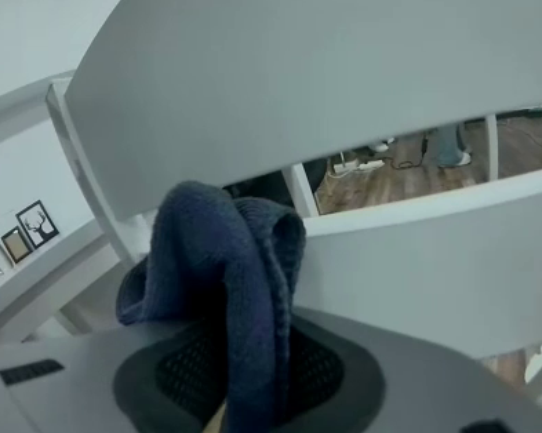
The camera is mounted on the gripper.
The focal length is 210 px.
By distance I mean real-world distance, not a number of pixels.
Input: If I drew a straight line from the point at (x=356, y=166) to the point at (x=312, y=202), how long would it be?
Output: Around 1.53 meters.
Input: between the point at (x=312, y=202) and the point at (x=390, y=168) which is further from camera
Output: The point at (x=390, y=168).
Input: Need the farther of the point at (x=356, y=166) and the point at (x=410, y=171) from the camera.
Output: The point at (x=356, y=166).
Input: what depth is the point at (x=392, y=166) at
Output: Around 1.67 meters.
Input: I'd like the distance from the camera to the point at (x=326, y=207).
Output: Around 1.55 meters.
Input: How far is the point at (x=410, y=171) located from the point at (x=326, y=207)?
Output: Around 0.74 meters.
